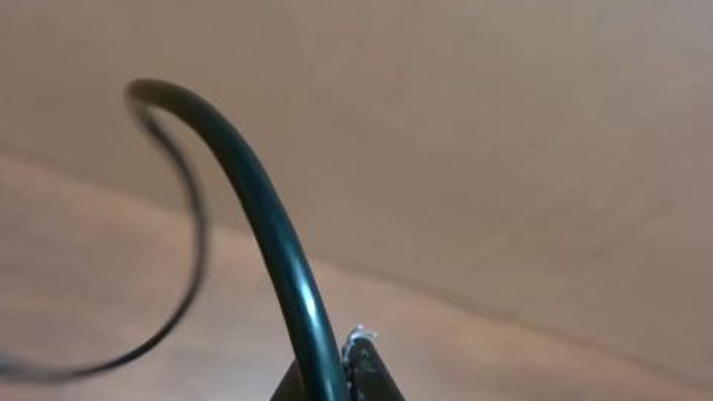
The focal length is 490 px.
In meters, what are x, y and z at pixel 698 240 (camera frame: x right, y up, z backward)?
(0.425, -0.049, -0.615)

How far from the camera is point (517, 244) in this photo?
2.113 feet

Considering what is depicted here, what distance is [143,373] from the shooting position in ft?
1.660

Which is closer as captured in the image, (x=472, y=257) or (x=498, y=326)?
(x=472, y=257)

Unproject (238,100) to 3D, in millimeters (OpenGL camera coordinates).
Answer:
(-122, 104, -502)

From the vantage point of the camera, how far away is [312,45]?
0.451m

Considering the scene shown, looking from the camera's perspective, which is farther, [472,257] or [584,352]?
[584,352]

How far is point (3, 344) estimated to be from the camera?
0.466 m

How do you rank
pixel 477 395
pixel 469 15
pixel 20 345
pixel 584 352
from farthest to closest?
1. pixel 584 352
2. pixel 477 395
3. pixel 20 345
4. pixel 469 15

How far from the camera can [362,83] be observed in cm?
47.8

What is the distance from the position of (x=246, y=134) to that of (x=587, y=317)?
58.4cm

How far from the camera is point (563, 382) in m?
0.751

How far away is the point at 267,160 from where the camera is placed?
1.846 feet

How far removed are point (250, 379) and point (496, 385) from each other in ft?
1.144

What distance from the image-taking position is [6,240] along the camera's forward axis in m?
0.520

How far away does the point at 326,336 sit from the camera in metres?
0.074

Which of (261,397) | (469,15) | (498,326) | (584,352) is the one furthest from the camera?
(584,352)

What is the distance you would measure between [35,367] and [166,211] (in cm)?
22.6

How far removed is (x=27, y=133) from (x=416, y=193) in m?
0.461

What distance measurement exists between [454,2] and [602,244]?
391mm

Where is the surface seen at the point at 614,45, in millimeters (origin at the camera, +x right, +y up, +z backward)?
(228, 137, -432)

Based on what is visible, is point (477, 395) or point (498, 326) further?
point (498, 326)

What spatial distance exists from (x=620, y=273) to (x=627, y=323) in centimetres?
14.4
